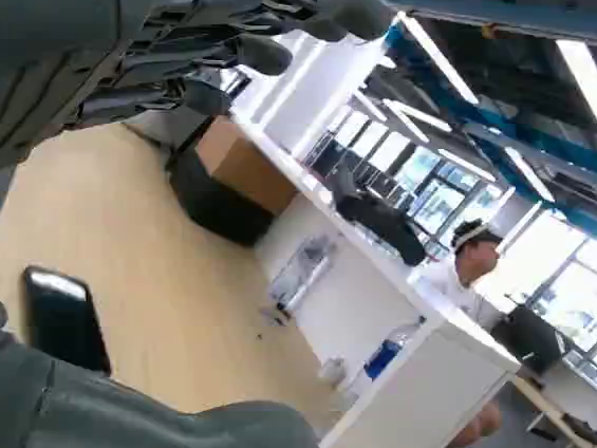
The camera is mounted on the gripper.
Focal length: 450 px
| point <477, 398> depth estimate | 57.1 cm |
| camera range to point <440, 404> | 54.5 cm |
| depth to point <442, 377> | 53.3 cm |
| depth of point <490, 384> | 57.4 cm |
